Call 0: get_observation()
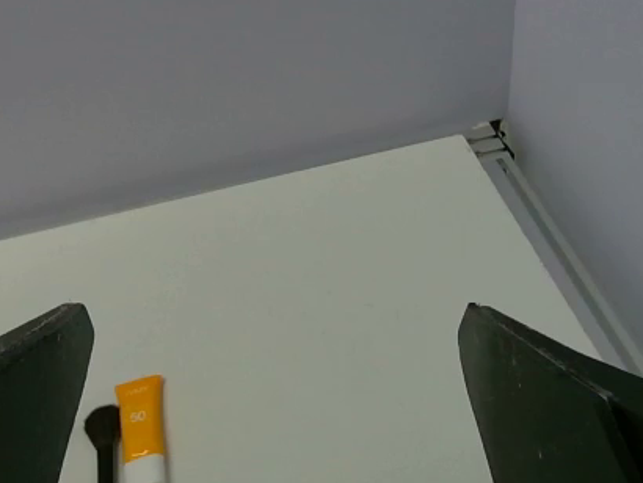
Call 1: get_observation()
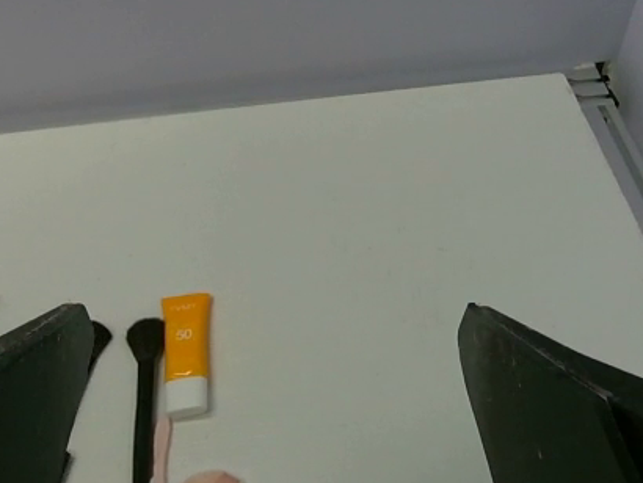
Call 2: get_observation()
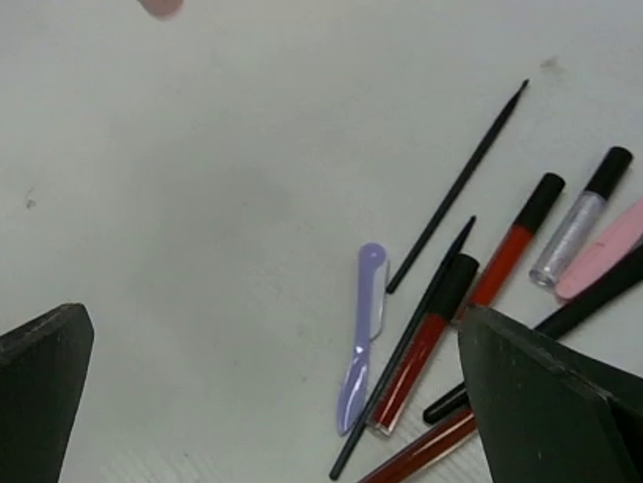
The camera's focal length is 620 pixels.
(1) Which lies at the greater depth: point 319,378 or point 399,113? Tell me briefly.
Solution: It's point 399,113.
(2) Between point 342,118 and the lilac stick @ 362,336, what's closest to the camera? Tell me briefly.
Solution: It looks like the lilac stick @ 362,336 is nearer.
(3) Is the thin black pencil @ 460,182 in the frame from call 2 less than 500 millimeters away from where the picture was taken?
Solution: Yes
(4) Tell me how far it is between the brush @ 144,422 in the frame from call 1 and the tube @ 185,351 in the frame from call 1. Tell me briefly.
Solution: Somewhere around 64 millimeters.
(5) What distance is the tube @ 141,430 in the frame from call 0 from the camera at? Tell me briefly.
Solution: Roughly 533 millimeters.
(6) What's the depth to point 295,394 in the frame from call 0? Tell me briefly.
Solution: Point 295,394 in the frame from call 0 sits about 558 millimeters away.
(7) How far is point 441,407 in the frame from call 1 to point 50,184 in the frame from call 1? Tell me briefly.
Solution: Around 477 millimeters, point to point.
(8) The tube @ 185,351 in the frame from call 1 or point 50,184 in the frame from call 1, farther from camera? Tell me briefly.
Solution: Point 50,184 in the frame from call 1 is the more distant one.
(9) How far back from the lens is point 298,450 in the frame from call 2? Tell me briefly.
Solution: Close to 311 millimeters.
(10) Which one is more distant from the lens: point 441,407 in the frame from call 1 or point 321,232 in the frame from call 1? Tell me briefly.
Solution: Point 321,232 in the frame from call 1, by depth.
